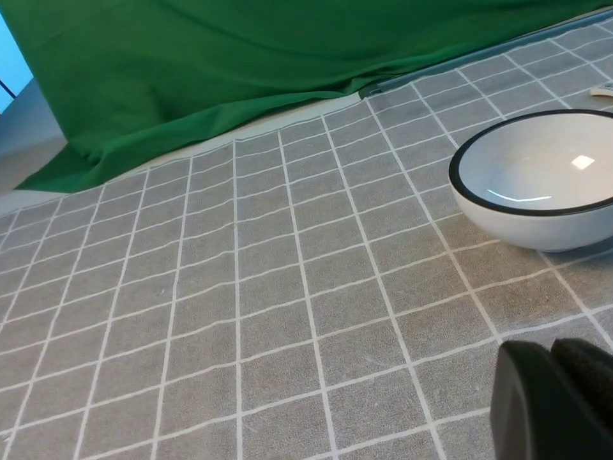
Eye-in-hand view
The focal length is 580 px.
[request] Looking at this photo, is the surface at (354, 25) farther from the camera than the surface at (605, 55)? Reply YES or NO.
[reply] YES
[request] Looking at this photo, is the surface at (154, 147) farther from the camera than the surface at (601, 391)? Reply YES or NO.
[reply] YES
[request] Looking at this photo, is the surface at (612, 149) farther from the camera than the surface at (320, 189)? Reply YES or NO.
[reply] NO
